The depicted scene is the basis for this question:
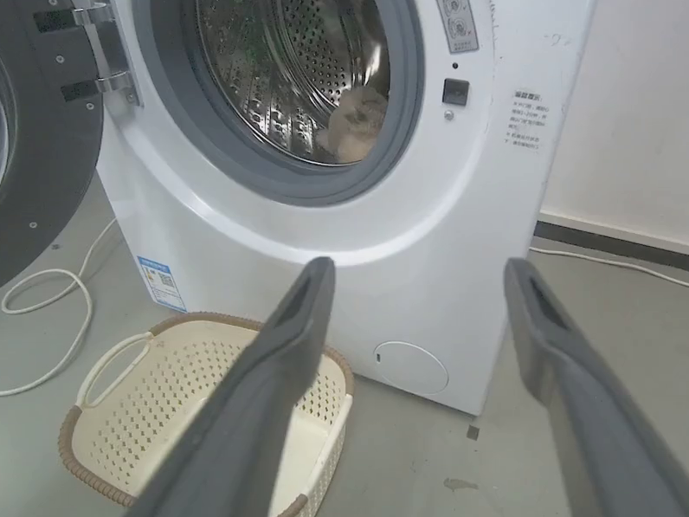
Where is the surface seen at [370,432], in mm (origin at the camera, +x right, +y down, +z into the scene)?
(40, 259, 637)

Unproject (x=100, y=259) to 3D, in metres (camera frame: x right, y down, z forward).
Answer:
(-0.527, 0.001, 0.999)

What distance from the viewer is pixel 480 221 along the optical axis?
41.0 cm

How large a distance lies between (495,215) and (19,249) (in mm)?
535

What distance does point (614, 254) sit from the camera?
2.964ft

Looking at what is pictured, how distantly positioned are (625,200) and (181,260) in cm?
87.2

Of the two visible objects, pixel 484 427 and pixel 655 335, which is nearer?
pixel 484 427

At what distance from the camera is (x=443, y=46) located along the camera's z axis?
0.352m

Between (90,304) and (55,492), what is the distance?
0.371 m

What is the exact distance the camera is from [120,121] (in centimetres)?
58.5

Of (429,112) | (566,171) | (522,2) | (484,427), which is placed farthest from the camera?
(566,171)

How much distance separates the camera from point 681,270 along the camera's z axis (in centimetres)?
84.6

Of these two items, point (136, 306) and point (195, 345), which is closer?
point (195, 345)

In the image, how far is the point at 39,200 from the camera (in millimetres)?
521

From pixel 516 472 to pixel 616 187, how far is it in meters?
0.618

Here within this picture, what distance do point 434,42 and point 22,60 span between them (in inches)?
16.30

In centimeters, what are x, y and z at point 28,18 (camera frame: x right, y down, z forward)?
(-31.4, -23.9, 44.6)

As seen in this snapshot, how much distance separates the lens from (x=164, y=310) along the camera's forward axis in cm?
85.9

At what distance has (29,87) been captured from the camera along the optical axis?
47.0 centimetres

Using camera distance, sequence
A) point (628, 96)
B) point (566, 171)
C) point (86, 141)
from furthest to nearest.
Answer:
point (566, 171)
point (628, 96)
point (86, 141)

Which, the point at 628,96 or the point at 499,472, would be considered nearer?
the point at 499,472

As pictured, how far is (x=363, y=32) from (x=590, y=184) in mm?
565

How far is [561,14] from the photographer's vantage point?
0.281 m
